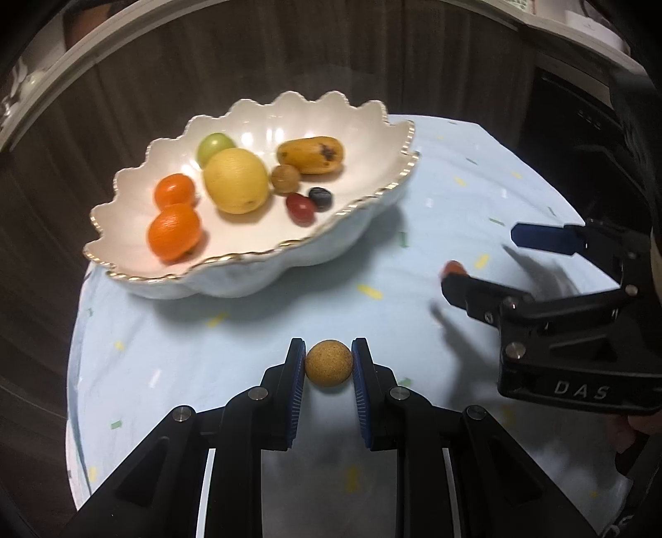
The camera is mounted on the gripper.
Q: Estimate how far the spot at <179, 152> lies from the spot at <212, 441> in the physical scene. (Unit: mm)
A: About 299 millimeters
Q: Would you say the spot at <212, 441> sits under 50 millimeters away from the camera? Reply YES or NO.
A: NO
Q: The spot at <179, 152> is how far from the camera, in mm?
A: About 234 millimeters
